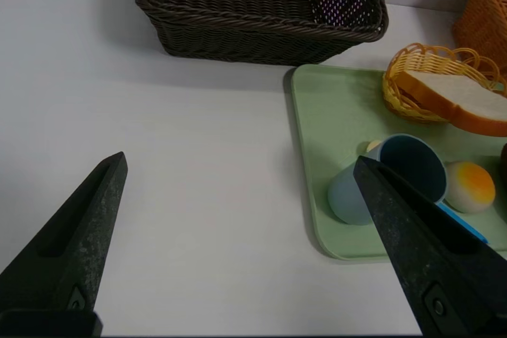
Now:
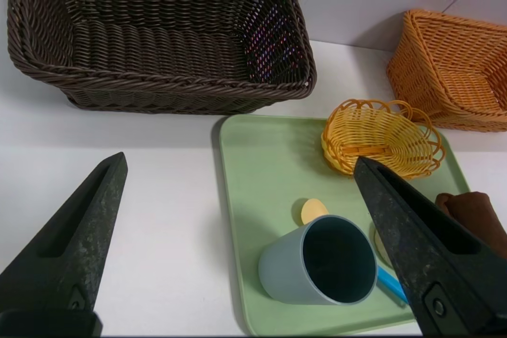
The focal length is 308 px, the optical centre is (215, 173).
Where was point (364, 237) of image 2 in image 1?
[437, 158]
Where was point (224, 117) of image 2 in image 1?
[294, 67]
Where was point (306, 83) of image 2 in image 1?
[378, 28]
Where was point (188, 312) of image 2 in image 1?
[267, 225]
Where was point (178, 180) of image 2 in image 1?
[255, 118]
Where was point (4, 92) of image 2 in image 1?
[108, 40]
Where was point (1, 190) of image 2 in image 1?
[111, 117]
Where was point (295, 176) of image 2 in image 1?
[360, 121]
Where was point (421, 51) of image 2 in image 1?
[494, 2]
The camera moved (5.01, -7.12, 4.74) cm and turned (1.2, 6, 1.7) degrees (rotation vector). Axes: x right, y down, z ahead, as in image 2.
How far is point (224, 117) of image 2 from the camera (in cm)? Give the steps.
Match in image 1: (294, 67)
Lens distortion: small
Corrected for the turn = (294, 67) rotated by (-1.2, -6, -1.7) degrees = (257, 74)
Disparity in y = 74 - 117 = -43 px
Pixels from centre = 74 - 173 = -99 px
Depth = (focal length * move down - pixels from centre * move ahead) / disparity = (308 * (-7.12) - (-99) * 4.74) / (-43) = (-2192.96 - (-469.26)) / (-43) = -1723.7 / (-43) = 40.1 cm
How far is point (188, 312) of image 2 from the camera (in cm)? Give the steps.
Match in image 1: (267, 225)
Lens distortion: small
Corrected for the turn = (267, 225) rotated by (-1.2, -6, -1.7) degrees = (236, 230)
Disparity in y = 230 - 312 = -82 px
Pixels from centre = 230 - 173 = 57 px
Depth = (focal length * move down - pixels from centre * move ahead) / disparity = (308 * (-7.12) - 57 * 4.74) / (-82) = (-2192.96 - 270.18) / (-82) = -2463.14 / (-82) = 30.0 cm
